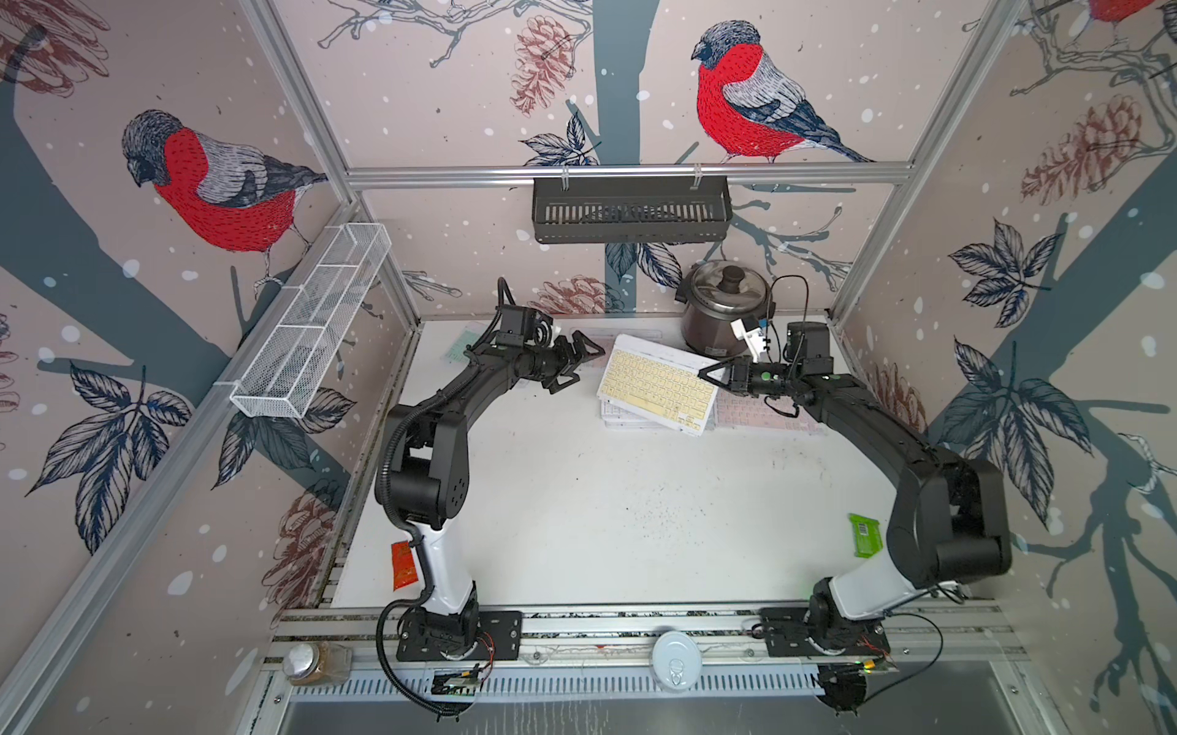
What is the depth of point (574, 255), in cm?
114.2
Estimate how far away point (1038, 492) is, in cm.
67.9
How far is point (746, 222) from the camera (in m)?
1.065
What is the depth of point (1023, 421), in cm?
69.8
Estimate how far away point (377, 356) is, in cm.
117.4
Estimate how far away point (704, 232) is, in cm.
92.5
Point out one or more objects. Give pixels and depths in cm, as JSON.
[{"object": "aluminium front rail", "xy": [992, 637], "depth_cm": 74.8}, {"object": "white round cap", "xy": [677, 656], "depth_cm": 68.0}, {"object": "black hanging basket", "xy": [566, 209], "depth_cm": 95.5}]
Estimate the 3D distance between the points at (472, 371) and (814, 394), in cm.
50.7
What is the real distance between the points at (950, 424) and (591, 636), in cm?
77.4
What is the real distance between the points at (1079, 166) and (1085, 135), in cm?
3.9
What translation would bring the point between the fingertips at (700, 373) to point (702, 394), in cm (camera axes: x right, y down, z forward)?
0.2, 3.7, -1.1
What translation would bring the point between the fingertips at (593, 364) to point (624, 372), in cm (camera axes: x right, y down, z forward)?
6.5, 1.8, 0.3
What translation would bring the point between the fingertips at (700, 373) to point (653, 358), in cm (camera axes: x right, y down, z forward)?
-8.2, -3.0, 5.7
